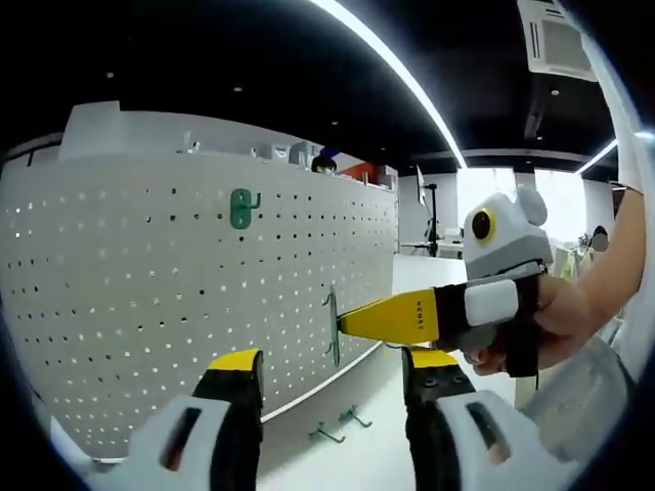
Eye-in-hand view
Q: What's the range from the camera to the surface at (408, 163)? Reply in plain English.
A: Seen from the camera, the surface at (408, 163) lies at a depth of 4.80 metres.
Q: distance camera the surface at (288, 138)
Reply in plain English.
A: From the viewpoint of this photo, the surface at (288, 138) is 3.02 metres away.
Q: depth from camera for the surface at (410, 339)
Reply in plain English.
A: The surface at (410, 339) appears at a camera distance of 0.09 metres.
Q: How far is the surface at (167, 365) from where the picture was taken? Reply in plain English.
A: The estimated depth of the surface at (167, 365) from the camera is 0.16 metres.
Q: Taking the surface at (270, 373) as the reference, how far behind it is the surface at (239, 133) in depth? Reply in plain English.
A: From the camera, the surface at (239, 133) is more distant than the surface at (270, 373) by 2.16 metres.
Q: The surface at (474, 152) is how far from the camera? Reply in plain English.
A: The range from the camera to the surface at (474, 152) is 3.69 metres.
